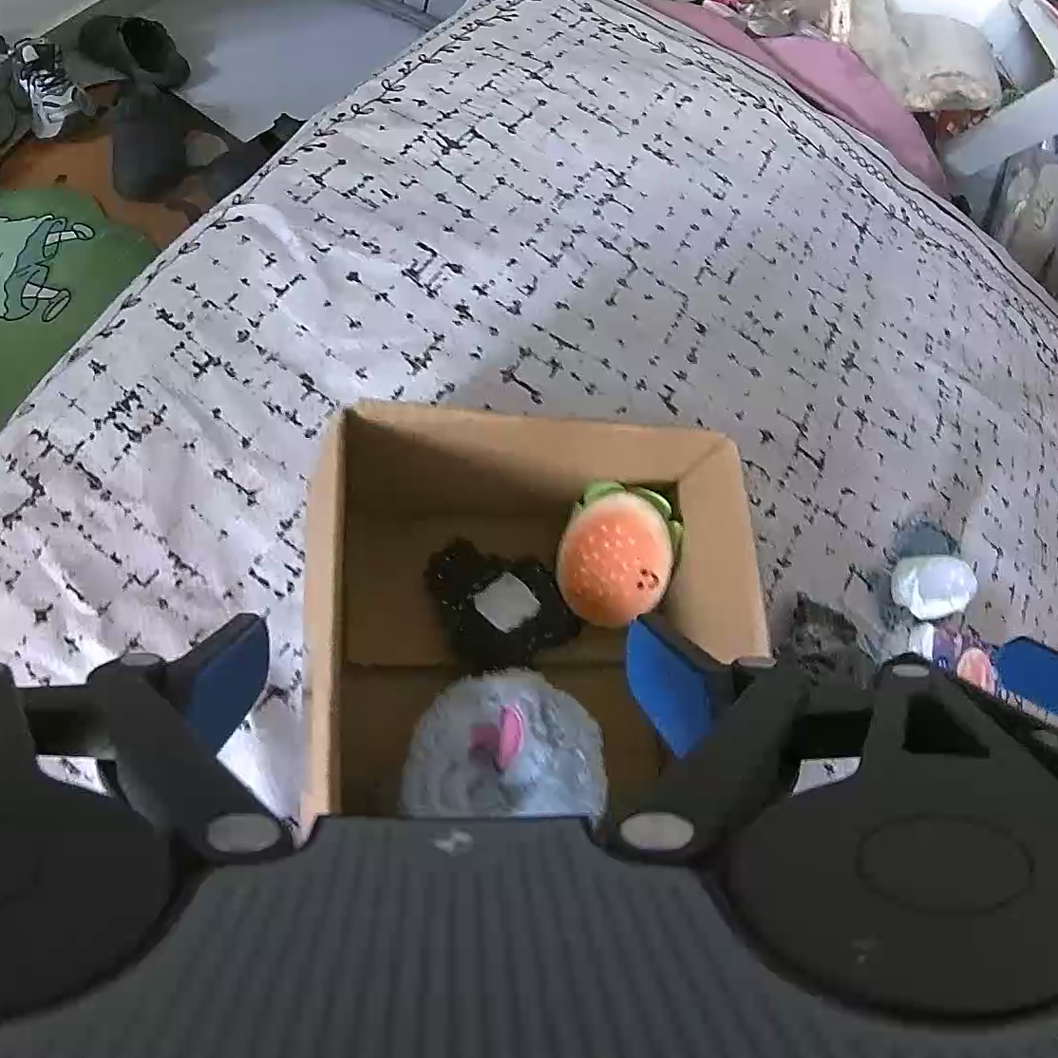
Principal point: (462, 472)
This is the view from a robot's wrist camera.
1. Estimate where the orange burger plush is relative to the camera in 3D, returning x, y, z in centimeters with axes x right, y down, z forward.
[7.0, 4.6, 29.3]
